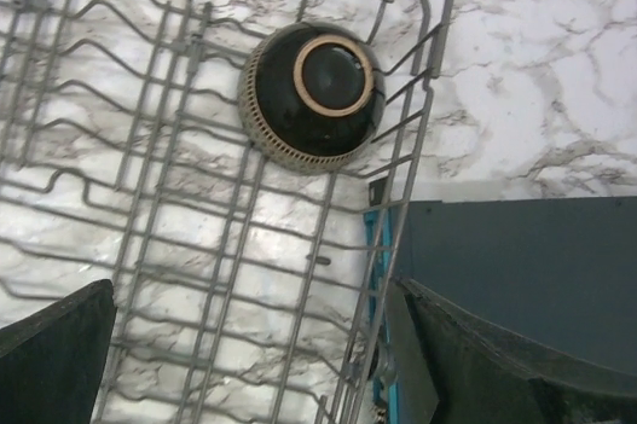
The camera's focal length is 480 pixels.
[request] Looking at this wrist camera image, in which direction, left or right, would the glossy dark bowl at (311, 92) have to be shifted to sit in line with the gripper?
[reply] left
[request] Which direction, right or left, gets the dish rack at (67, 147) over to the glossy dark bowl at (311, 92)?
[reply] right
[request] Would the fingertips end up beyond the glossy dark bowl at (311, 92) if the gripper moved forward exactly 0.39 metres?
[reply] yes
